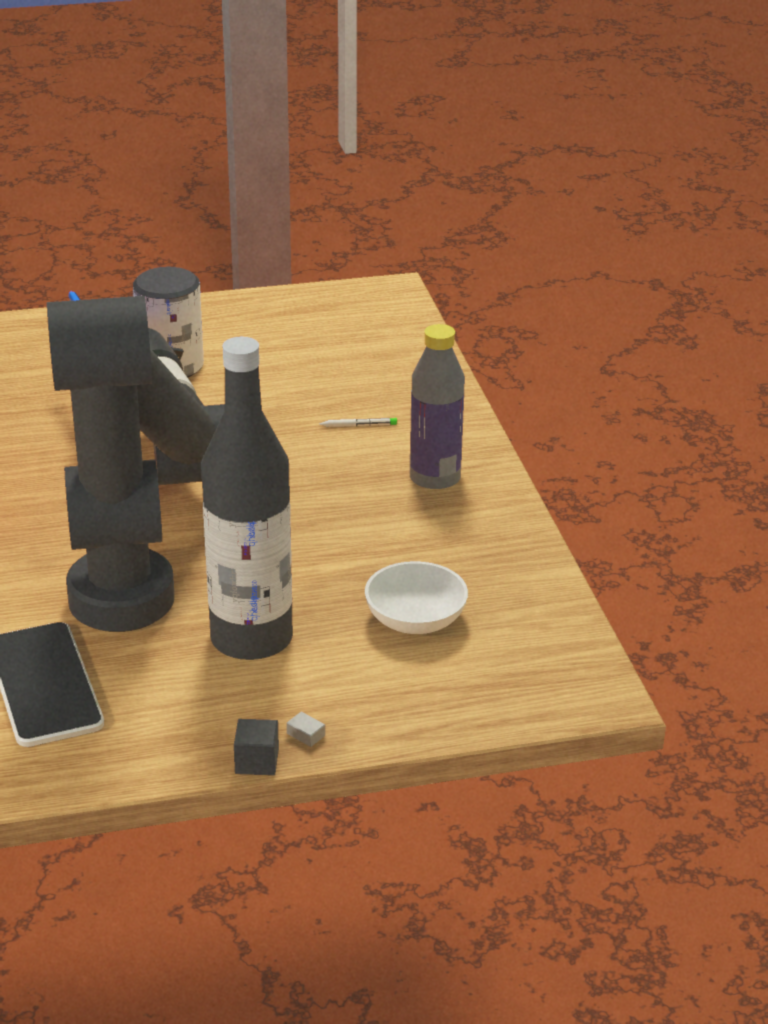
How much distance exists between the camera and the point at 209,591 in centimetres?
163.0

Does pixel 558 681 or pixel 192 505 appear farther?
pixel 192 505

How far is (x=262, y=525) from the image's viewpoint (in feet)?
5.14

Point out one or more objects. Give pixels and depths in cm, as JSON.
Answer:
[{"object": "bowl", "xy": [416, 596], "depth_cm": 171.8}, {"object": "bottle", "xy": [247, 518], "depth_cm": 155.8}]

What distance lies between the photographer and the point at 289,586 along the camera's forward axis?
5.353ft

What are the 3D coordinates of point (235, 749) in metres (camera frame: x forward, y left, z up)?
(1.500, 0.122, -0.195)

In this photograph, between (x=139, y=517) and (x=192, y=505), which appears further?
(x=192, y=505)

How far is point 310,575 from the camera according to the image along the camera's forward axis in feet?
5.75

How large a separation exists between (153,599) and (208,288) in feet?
8.90

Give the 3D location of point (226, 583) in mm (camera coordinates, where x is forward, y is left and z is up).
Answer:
(1601, 138, -63)

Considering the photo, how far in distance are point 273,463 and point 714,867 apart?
144.9 centimetres

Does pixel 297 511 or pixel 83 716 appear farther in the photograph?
pixel 297 511

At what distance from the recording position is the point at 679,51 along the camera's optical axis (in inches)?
223.75

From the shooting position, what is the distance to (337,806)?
2841mm

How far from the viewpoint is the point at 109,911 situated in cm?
265.2

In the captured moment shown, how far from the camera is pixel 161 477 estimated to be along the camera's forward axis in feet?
5.86

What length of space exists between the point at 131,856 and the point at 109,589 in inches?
46.15

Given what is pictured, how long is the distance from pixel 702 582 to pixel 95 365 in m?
2.03
